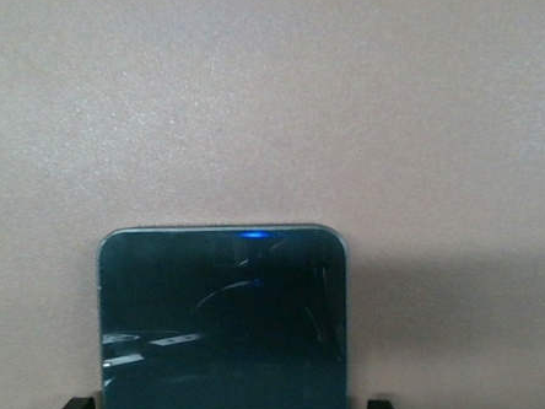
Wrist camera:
Input: Tell me the distance from the camera to the surface at <454, 219>. Tell me briefly.
Output: It's 15.0 cm away.
Input: How far away does the black phone @ <224, 361> sit from the point where this was shot? Tell me briefly.
Output: The camera is 13.6 cm from the black phone @ <224, 361>.
Input: Tell me the distance from the viewpoint to the surface at <70, 116>. Tell me briefly.
Output: Maybe 15.0 cm.
Input: The surface at <311, 32> — depth? Tell me briefly.
Output: I'd say 15.1 cm.
Input: Find the depth of the surface at <57, 135>. Tell me briefly.
Output: 15.0 cm, roughly.
